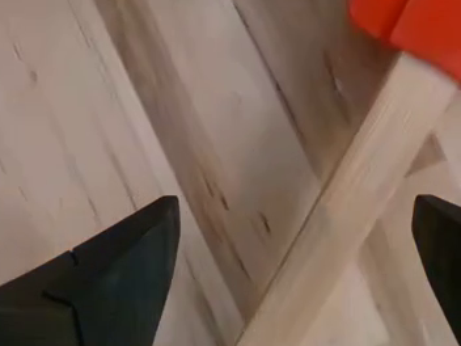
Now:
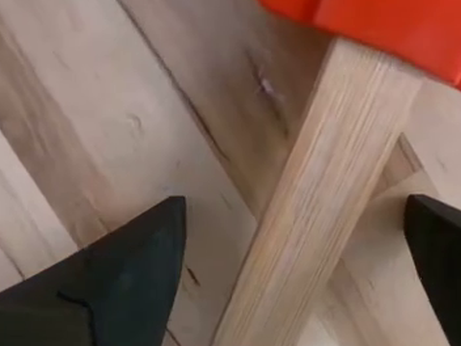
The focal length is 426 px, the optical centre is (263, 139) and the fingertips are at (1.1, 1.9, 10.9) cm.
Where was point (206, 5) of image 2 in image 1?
[300, 26]
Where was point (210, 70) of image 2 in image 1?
[298, 69]
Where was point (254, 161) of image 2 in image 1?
[322, 139]
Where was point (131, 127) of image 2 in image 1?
[234, 104]
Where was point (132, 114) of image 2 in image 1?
[236, 94]
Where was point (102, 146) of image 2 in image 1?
[211, 115]
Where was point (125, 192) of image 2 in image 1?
[223, 151]
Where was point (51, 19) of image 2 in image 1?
[188, 21]
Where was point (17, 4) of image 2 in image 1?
[163, 6]
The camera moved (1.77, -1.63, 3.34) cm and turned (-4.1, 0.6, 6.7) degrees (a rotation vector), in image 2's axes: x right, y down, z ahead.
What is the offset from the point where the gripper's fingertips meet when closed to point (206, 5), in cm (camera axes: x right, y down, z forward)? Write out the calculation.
Same point in image 1: (300, 26)
Lens distortion: small
With the camera's turn undone = (300, 26) rotated by (4.1, -0.6, -6.7) degrees = (281, -11)
Disparity in x = 281 - 206 = 75 px
Pixels from centre = 281 - 263 = 18 px
Depth = (focal length · move right - pixels from centre · move ahead) / disparity = (426 · 1.77 - 18 · 3.34) / 75 = (754.02 - 60.12) / 75 = 693.9 / 75 = 9.3 cm
Right of the camera = (x - centre x) · depth / focal length = (206 - 263) · 9.3 / 426 = -1.2 cm
Down from the camera = (y - centre y) · depth / focal length = (5 - 139) · 9.3 / 426 = -2.9 cm
Offset = (right, down, depth) - fingertips = (-1.2, -2.9, 9.3) - (1.1, 1.9, 10.9) = (-2.3, -4.8, -1.6) cm
Would the fingertips close on that exact spot? no
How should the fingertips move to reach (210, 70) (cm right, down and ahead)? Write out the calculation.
Same point in image 1: (298, 69)
Lens distortion: small
With the camera's turn undone = (298, 69) rotated by (4.1, -0.6, -6.7) degrees = (284, 34)
Disparity in x = 284 - 210 = 74 px
Pixels from centre = 284 - 263 = 21 px
Depth = (focal length · move right - pixels from centre · move ahead) / disparity = (426 · 1.77 - 21 · 3.34) / 74 = (754.02 - 70.14) / 74 = 683.88 / 74 = 9.2 cm
Right of the camera = (x - centre x) · depth / focal length = (210 - 263) · 9.2 / 426 = -1.1 cm
Down from the camera = (y - centre y) · depth / focal length = (70 - 139) · 9.2 / 426 = -1.5 cm
Offset = (right, down, depth) - fingertips = (-1.1, -1.5, 9.2) - (1.1, 1.9, 10.9) = (-2.2, -3.4, -1.7) cm
Would the fingertips close on that exact spot? no
